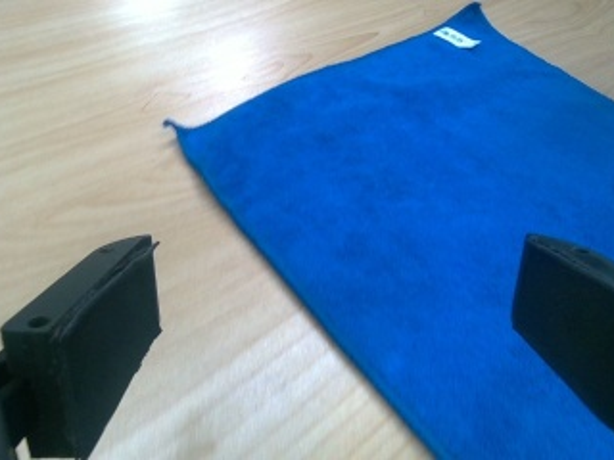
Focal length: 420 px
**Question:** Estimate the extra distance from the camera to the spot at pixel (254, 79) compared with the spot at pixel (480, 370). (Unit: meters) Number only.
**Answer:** 0.101

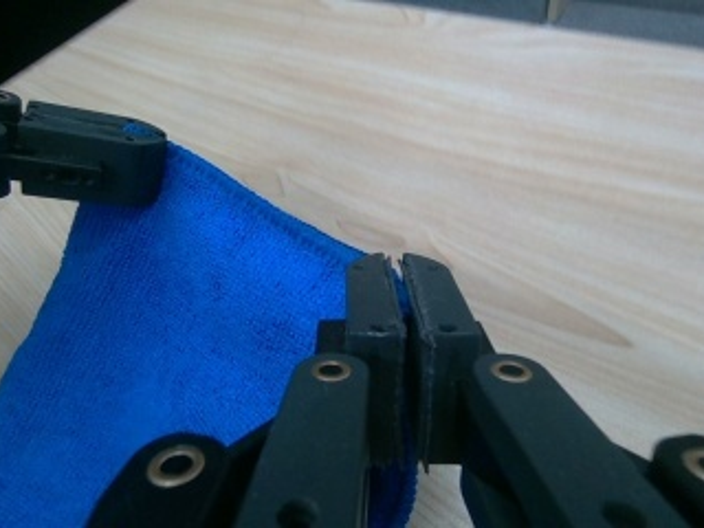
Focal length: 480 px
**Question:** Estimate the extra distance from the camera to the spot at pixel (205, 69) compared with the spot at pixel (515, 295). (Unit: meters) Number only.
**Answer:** 0.157

